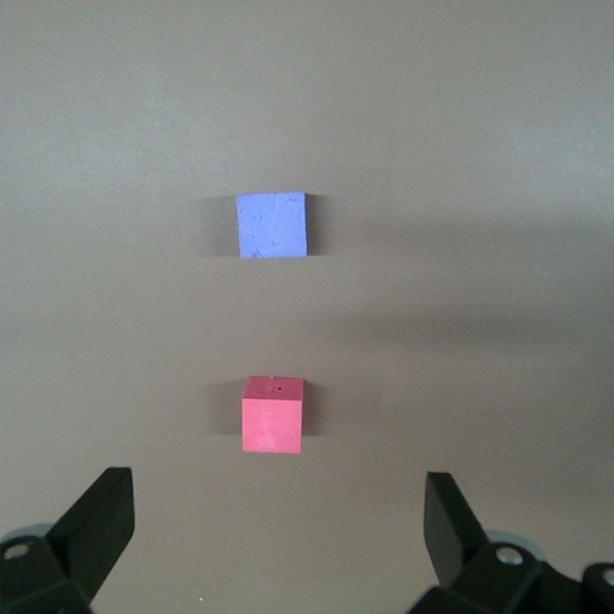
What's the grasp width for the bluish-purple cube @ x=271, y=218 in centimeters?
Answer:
Roughly 6.0 centimeters.
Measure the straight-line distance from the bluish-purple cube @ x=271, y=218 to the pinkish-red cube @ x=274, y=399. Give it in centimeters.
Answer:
Roughly 18.1 centimeters.
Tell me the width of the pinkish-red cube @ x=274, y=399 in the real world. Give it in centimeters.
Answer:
Roughly 5.9 centimeters.
